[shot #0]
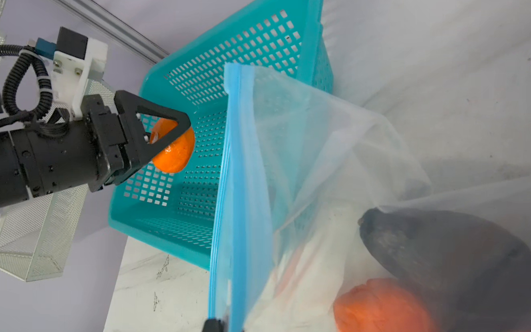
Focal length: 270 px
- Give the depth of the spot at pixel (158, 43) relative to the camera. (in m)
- 0.621 meters.
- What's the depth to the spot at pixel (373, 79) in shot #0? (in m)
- 0.307 meters.
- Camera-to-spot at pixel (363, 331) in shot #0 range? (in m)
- 0.223 meters.
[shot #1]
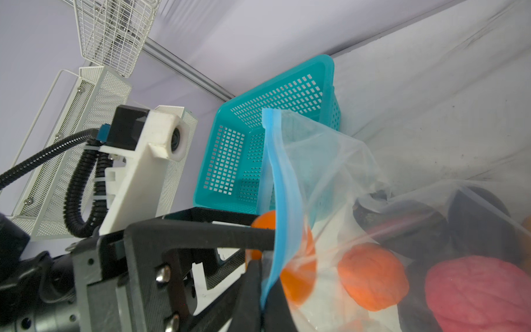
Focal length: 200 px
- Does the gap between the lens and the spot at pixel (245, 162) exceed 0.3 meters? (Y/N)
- Y.
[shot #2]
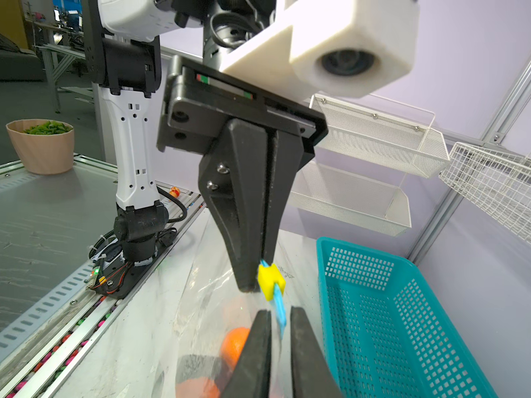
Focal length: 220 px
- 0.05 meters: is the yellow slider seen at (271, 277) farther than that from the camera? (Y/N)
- Y.
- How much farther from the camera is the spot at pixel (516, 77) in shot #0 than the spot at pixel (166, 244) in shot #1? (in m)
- 0.141 meters.
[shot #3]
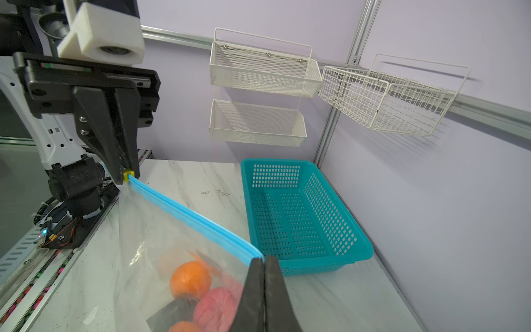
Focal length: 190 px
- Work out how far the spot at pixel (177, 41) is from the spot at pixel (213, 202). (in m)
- 0.470 meters.
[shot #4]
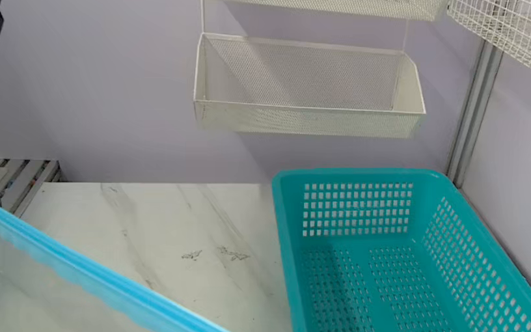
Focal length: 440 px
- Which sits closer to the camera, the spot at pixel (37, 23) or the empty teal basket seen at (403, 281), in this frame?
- The empty teal basket seen at (403, 281).
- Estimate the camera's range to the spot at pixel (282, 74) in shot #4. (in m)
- 0.707 meters.
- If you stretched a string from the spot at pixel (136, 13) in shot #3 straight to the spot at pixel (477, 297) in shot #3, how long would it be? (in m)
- 0.596 meters.
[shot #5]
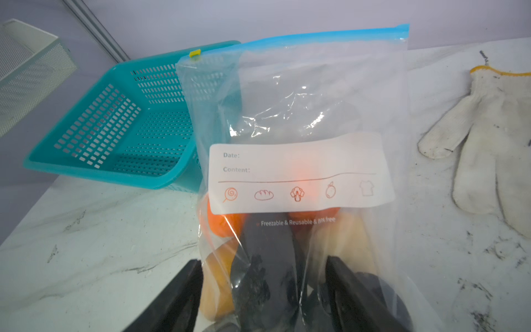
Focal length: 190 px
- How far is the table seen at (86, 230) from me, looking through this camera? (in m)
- 0.337 meters.
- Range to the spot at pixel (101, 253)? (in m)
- 0.300 meters.
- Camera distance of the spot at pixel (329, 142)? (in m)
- 0.147 meters.
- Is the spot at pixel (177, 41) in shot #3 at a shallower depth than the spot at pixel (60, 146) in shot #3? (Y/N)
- N.
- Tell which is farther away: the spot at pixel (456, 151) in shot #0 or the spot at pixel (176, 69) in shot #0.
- The spot at pixel (176, 69) in shot #0.
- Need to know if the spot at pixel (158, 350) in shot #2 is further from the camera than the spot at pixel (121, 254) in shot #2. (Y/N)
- N.
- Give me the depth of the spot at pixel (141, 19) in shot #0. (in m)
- 0.553 meters.
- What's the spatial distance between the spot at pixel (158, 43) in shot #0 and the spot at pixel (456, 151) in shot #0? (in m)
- 0.614 meters.
